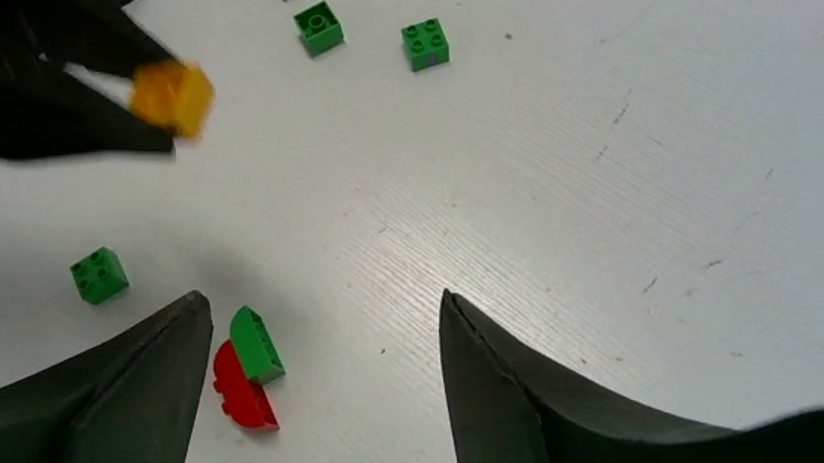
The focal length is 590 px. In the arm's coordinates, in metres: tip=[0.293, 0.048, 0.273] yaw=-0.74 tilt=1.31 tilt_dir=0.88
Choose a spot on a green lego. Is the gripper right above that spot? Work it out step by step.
Green lego: at (257, 356)
Going straight down, the gripper lands at: (404, 425)
Gap right in the image ≈ -0.094 m
Gap up in the image ≈ 0.042 m
Image right, in the arm's axes = (cos(yaw), sin(yaw)) = (cos(-0.74), sin(-0.74)) = (0.738, -0.674)
Image up, in the arm's axes = (-sin(yaw), cos(yaw)) = (0.674, 0.738)
Move = gap right · image right + gap up · image up = -0.094 · (0.738, -0.674) + 0.042 · (0.674, 0.738) = (-0.041, 0.094) m
Goal = tip + move = (0.293, 0.048) + (-0.041, 0.094) = (0.252, 0.142) m
Distance to move = √((-0.041)² + 0.094²) = 0.103 m
Lined up (within 0.02 m)? 0.103 ≥ 0.02, so no
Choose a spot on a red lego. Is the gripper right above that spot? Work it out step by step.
Red lego: at (248, 408)
Going straight down, the gripper lands at: (404, 425)
Gap right in the image ≈ -0.098 m
Gap up in the image ≈ 0.008 m
Image right, in the arm's axes = (cos(yaw), sin(yaw)) = (cos(-0.74), sin(-0.74)) = (0.738, -0.674)
Image up, in the arm's axes = (-sin(yaw), cos(yaw)) = (0.674, 0.738)
Move = gap right · image right + gap up · image up = -0.098 · (0.738, -0.674) + 0.008 · (0.674, 0.738) = (-0.067, 0.072) m
Goal = tip + move = (0.293, 0.048) + (-0.067, 0.072) = (0.226, 0.120) m
Distance to move = √((-0.067)² + 0.072²) = 0.098 m
Lined up (within 0.02 m)? 0.098 ≥ 0.02, so no
